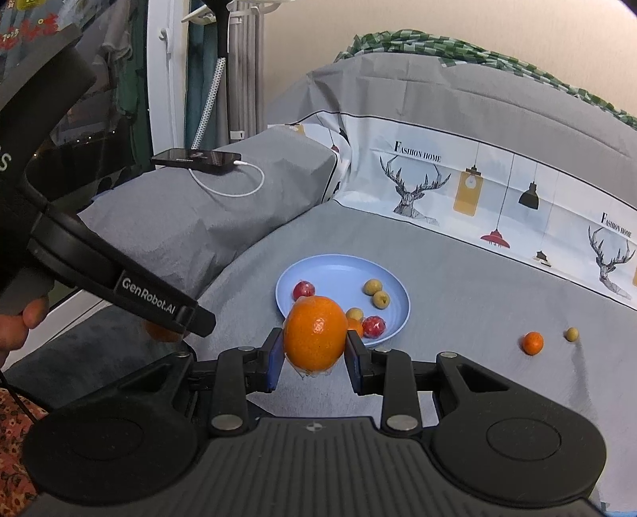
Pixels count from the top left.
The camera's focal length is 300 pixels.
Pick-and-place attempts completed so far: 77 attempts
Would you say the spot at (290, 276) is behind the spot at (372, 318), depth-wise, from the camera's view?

yes

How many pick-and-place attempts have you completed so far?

I have completed 77 attempts so far.

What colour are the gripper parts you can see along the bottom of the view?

Black, with blue inner tips

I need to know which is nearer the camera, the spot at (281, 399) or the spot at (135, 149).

the spot at (281, 399)

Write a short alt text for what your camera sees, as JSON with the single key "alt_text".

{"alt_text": "A black gripper holds an orange above a plate of small fruit on grey fabric, with a printed band of deer heads and hanging lamps behind."}

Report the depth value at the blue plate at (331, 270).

499 mm

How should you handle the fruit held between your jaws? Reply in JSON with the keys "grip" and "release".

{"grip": "Hold it firmly enough that it doesn't slip, but gently enough not to bruise or burst it.", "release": "Lower it until it is supported, then open the jaws slowly so it doesn't roll away."}

